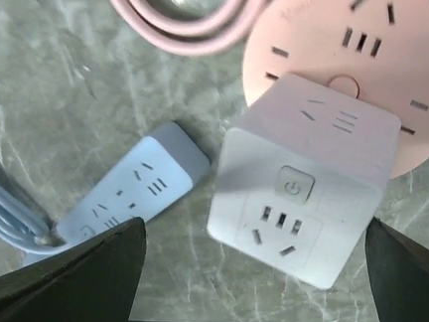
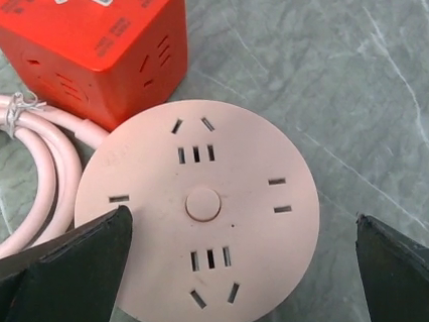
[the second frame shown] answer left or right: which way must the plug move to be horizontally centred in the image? right
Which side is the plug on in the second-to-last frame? right
